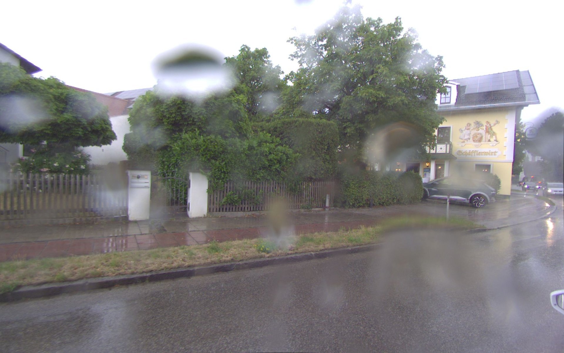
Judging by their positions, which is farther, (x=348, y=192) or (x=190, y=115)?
(x=348, y=192)

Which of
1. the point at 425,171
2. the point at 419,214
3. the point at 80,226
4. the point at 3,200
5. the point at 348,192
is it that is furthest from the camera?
the point at 425,171

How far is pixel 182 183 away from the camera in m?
8.43

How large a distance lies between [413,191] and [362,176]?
4.36m

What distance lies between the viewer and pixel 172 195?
30.5ft

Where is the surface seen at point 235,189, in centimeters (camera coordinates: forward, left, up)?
(918, 154, -33)

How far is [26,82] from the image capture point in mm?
8999

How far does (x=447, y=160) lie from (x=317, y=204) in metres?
17.4

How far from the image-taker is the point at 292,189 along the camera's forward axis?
10.6 meters

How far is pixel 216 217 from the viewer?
8467 millimetres

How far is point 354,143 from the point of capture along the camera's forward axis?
12170 mm

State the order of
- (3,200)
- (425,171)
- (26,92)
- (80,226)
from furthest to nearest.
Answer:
(425,171)
(26,92)
(3,200)
(80,226)

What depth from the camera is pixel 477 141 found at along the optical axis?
22.6 meters

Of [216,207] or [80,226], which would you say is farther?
[216,207]

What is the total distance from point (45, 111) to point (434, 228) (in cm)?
1232

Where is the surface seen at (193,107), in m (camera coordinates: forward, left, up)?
(8.09, 2.55, 1.91)

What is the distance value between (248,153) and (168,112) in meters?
2.61

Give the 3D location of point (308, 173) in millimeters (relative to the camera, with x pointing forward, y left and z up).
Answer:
(10764, -910, 181)

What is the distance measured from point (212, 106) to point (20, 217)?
5.10m

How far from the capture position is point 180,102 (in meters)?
8.14

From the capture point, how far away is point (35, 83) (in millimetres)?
9149

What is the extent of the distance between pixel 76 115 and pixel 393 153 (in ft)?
40.0

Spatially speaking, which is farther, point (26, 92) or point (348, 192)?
point (348, 192)
